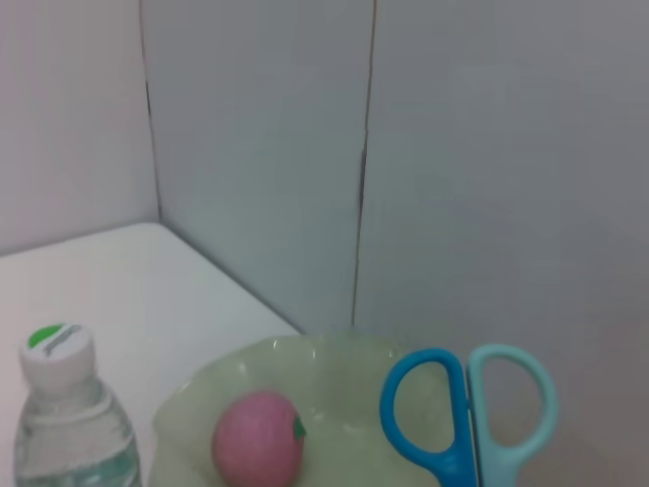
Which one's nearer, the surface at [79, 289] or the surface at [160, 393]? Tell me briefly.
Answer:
Closer: the surface at [160, 393]
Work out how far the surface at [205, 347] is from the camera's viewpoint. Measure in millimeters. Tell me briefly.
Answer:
Somewhere near 585 millimeters.
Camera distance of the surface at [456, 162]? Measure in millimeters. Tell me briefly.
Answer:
Depth: 398 millimeters.
